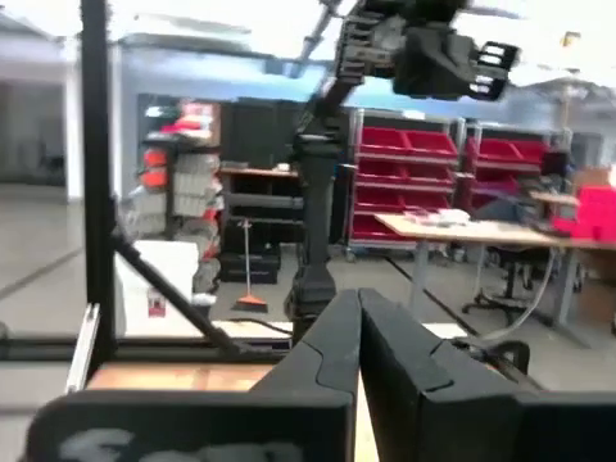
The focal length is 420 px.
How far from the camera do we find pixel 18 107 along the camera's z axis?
4.769m

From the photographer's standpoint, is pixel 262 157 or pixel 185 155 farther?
pixel 262 157

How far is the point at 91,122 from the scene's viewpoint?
0.633 metres

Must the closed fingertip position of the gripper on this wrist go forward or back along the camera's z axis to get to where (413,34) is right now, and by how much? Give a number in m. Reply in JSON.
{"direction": "forward", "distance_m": 0.265}

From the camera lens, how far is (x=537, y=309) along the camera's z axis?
3425mm

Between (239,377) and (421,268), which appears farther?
(421,268)

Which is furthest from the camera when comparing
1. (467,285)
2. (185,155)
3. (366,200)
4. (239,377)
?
(366,200)

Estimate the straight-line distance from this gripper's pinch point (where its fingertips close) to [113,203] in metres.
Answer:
0.649

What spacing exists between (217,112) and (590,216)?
117.54 inches

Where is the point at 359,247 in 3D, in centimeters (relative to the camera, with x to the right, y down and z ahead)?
(60.1, 18.5, 477.8)

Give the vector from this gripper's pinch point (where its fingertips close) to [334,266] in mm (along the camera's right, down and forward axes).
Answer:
(273, 362, 4365)

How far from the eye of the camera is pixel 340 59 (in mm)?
391

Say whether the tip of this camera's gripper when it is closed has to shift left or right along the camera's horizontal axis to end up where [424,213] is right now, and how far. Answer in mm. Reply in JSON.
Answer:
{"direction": "right", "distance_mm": 882}

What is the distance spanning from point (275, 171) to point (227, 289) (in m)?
1.368

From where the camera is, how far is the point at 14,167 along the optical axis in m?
4.869

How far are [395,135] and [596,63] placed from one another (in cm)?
238.9

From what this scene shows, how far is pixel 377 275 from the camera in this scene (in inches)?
167.87

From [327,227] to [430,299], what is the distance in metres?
3.160

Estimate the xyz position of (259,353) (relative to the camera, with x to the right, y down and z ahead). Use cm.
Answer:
(-8.7, 22.2, 75.2)

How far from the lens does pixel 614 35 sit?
4411 mm

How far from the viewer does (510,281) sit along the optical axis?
3459mm

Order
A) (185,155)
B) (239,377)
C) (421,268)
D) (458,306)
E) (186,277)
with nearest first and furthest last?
(239,377)
(186,277)
(185,155)
(421,268)
(458,306)

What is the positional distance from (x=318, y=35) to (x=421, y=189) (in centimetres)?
198.5

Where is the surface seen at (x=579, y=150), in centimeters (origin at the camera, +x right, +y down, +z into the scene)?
(336.4, -99.4, 504.2)

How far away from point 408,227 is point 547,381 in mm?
1243

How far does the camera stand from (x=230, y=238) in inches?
155.28

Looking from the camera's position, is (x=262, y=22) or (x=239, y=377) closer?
(x=239, y=377)
